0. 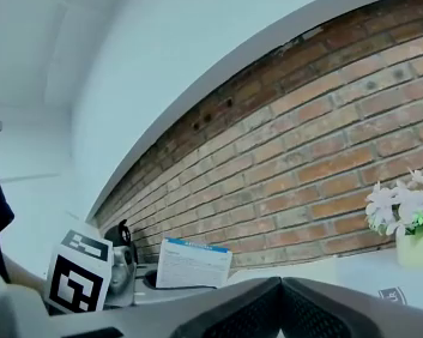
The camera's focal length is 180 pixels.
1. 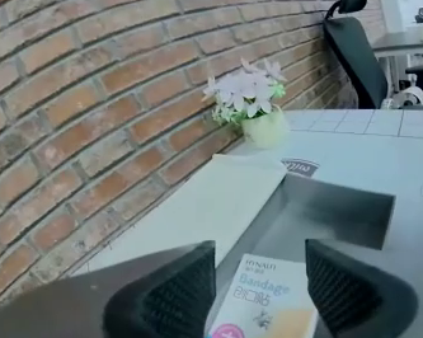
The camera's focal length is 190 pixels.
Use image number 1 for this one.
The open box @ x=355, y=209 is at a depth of 17.6 cm.
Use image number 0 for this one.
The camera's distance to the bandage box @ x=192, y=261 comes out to 21.3 cm.
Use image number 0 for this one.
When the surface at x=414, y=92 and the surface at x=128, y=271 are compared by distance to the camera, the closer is the surface at x=128, y=271.
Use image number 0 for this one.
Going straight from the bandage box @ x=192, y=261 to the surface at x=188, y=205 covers 68.4 cm.
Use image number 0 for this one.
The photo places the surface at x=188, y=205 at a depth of 88.9 cm.
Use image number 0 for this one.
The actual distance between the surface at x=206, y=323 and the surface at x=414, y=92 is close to 60.2 cm.
